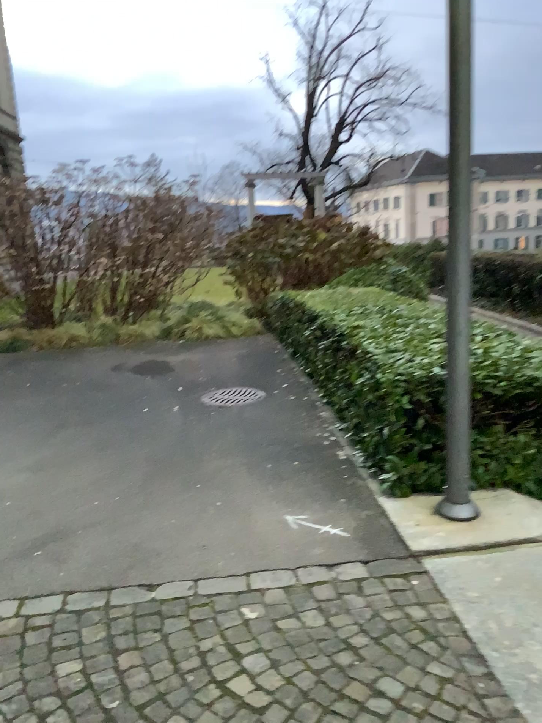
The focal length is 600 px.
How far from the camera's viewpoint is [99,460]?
163 inches

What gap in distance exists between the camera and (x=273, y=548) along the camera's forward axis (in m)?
2.90

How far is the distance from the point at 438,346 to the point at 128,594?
7.73 feet

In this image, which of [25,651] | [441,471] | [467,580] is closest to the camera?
[25,651]

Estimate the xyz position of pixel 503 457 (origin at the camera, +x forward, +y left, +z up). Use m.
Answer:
(3.37, -1.29, -0.54)

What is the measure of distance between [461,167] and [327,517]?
6.01 ft

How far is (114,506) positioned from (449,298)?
2.14 m

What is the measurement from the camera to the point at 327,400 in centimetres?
488

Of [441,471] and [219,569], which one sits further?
[441,471]

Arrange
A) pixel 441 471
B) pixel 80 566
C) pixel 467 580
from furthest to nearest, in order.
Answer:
pixel 441 471 → pixel 80 566 → pixel 467 580

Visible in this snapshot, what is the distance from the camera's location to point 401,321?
4636 mm

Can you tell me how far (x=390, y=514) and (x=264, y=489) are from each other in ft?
2.53

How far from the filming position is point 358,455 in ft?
13.0

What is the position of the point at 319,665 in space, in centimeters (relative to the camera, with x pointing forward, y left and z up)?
(214, -17, -107)

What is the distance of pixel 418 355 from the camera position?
3.79m

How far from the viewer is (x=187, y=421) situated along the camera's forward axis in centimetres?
494

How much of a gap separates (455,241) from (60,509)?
255 centimetres

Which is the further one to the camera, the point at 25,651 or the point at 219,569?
the point at 219,569

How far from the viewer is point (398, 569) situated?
107 inches

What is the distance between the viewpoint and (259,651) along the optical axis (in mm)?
2226

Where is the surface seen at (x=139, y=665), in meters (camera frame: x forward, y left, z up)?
(2.18, 0.47, -1.09)

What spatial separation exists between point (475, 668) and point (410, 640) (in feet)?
0.80
